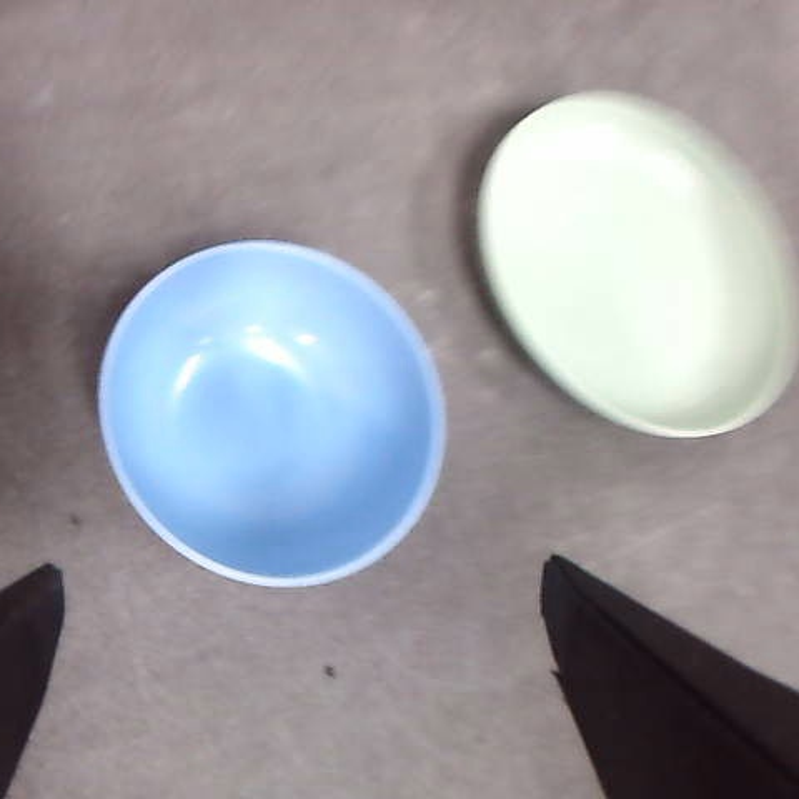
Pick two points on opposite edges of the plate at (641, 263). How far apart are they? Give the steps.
Real size ≈ 20.2 cm
Edge pixels: (508, 134), (774, 400)
Apparent size = √((774 − 508)² + (400 − 134)²) = 376 px
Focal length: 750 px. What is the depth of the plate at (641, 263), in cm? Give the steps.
Distance from the camera = focal length × real size / apparent size = 750 × 20.2 / 376 = 40.3 cm
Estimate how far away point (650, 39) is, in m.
0.497
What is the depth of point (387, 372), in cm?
33.3
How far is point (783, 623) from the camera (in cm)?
40.3
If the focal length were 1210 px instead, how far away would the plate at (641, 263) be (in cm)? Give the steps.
Distance from the camera = focal length × real size / apparent size = 1210 × 20.2 / 376 = 65.0 cm
